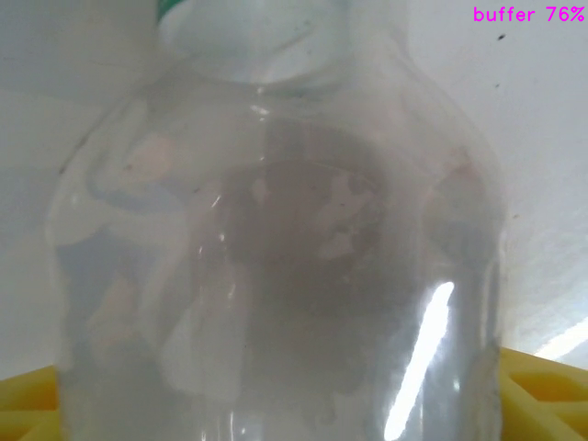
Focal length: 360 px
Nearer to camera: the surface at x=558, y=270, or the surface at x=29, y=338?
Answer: the surface at x=558, y=270
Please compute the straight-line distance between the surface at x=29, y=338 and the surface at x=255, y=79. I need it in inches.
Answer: 4.3 inches
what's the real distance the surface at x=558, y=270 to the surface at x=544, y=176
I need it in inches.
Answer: 0.9 inches
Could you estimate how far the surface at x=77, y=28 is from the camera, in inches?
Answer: 3.8 inches
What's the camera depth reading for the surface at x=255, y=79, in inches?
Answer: 3.7 inches
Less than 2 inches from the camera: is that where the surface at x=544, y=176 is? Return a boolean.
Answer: false
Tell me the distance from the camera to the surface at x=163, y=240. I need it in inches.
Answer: 4.1 inches
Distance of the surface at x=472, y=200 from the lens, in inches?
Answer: 3.5 inches
